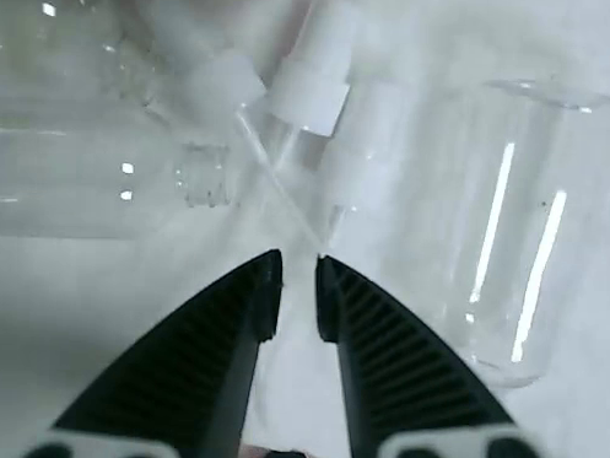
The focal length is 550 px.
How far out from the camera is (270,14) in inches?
6.74

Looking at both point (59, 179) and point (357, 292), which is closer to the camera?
point (357, 292)

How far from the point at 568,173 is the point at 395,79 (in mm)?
65

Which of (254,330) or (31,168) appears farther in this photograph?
(31,168)

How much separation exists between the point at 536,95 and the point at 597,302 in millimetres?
77

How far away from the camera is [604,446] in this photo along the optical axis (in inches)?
8.34

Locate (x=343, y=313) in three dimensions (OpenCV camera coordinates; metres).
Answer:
(0.008, 0.018, 0.117)

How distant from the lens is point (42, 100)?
18.2cm

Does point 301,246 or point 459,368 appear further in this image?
point 301,246

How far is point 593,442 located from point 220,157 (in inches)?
6.95

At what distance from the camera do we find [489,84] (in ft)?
0.565

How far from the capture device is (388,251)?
0.193m

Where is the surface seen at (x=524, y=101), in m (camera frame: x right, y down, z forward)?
(0.070, -0.041, 0.173)

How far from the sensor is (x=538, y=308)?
0.195 m

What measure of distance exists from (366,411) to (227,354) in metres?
0.026

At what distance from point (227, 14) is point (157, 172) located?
0.056m

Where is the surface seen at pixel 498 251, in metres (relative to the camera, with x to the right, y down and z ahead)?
(0.067, 0.008, 0.190)

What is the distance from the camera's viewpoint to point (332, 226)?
0.190 meters

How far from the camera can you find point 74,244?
0.201 metres

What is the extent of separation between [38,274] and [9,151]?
47mm

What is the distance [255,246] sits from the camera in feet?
0.644
